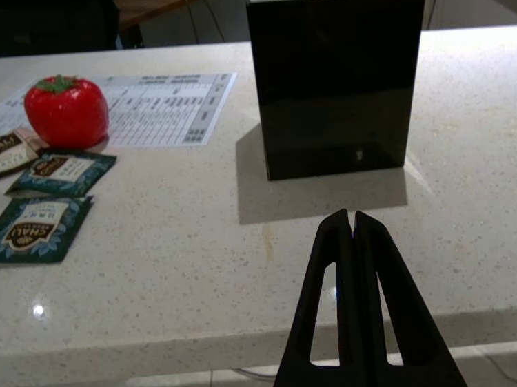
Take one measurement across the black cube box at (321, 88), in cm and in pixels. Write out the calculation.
Physical span ~ 12.6 cm
Endpoints: (257, 88), (413, 88)
Span in pixels = 413 - 257 = 156 px
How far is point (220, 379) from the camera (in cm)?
126.1
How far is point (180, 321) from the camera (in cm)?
28.4
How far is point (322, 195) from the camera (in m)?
0.385
